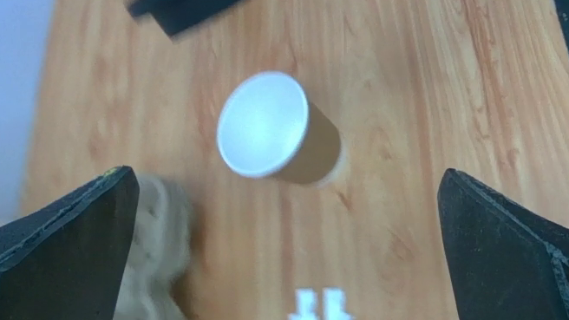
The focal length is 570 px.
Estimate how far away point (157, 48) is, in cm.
72.6
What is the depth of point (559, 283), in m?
0.085
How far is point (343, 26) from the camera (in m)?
0.572
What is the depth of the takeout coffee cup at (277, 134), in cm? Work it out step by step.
Actual span ~ 8.6 cm
Opposite edges: (233, 171), (313, 106)
Span in pixels = sqrt((313 - 233)**2 + (171 - 106)**2) = 103 px
Depth = focal length * actual span / span in pixels = 570 * 8.6 / 103 = 47.6 cm
